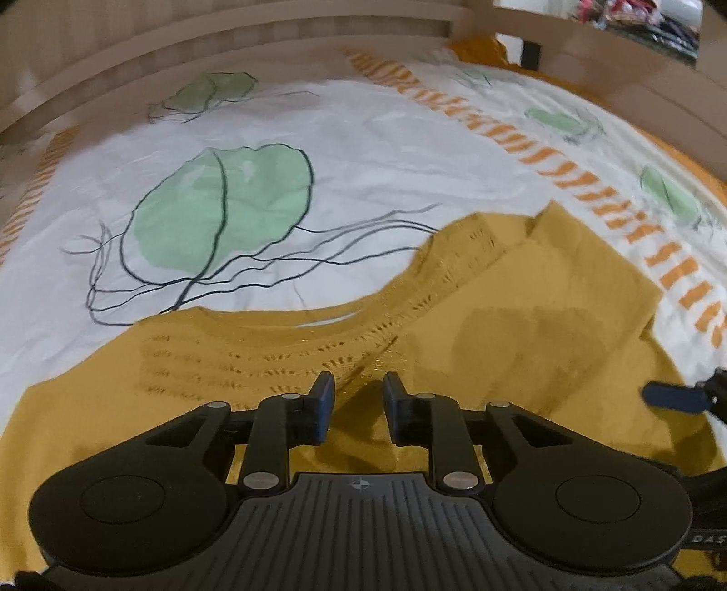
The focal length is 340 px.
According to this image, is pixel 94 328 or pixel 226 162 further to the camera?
pixel 226 162

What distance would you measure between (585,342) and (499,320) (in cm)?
6.5

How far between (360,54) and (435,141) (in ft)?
1.917

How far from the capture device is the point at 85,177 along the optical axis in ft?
1.392

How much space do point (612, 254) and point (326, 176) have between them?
290mm

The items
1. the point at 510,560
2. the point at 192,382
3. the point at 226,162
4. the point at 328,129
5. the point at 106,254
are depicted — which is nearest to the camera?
the point at 510,560

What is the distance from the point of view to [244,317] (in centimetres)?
22.1

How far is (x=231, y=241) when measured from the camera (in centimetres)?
28.8

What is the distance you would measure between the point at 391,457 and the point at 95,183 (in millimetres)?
591

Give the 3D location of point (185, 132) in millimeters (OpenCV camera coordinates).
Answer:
(-315, -310, 493)

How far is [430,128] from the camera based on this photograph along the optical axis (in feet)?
1.442

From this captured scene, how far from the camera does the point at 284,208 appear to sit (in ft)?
1.025

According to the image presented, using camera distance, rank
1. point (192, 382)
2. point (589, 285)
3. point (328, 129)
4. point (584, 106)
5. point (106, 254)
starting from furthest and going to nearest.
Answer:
point (584, 106)
point (328, 129)
point (106, 254)
point (589, 285)
point (192, 382)

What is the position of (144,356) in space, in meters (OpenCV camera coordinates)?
(-0.148, 0.036, 0.197)

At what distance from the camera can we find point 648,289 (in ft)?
0.650

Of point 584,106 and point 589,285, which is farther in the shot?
point 584,106

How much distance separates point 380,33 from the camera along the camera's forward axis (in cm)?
86.2

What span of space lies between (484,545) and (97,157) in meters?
0.762

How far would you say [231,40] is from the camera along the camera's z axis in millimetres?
725

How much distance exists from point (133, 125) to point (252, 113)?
31.6 centimetres

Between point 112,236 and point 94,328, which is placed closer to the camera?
point 94,328

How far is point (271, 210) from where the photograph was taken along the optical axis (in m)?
0.313

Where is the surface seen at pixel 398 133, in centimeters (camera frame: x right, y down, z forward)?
(5.3, -23.5, 42.2)
